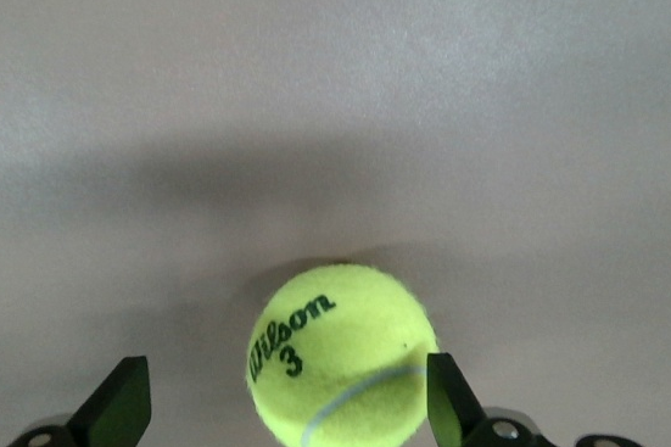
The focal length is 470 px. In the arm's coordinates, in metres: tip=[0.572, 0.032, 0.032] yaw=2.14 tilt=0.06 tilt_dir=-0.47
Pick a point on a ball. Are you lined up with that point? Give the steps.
Ball: at (341, 364)
Going straight down, the gripper lands at: (288, 363)
Error right in the image ≈ 0.019 m
Error up in the image ≈ 0.007 m
Image right, in the arm's axes = (cos(yaw), sin(yaw)) = (cos(2.14), sin(2.14)) = (-0.539, 0.842)
Image up, in the arm's axes = (-sin(yaw), cos(yaw)) = (-0.842, -0.539)
Move = error right × image right + error up × image up = 0.019 × (-0.539, 0.842) + 0.007 × (-0.842, -0.539) = (-0.016, 0.012) m
New position = tip + move = (0.572, 0.032) + (-0.016, 0.012) = (0.556, 0.044) m
Distance to move = √((-0.016)² + 0.012²) = 0.02000 m
Lined up (within 0.02 m)? 0.02000 ≥ 0.02, so no
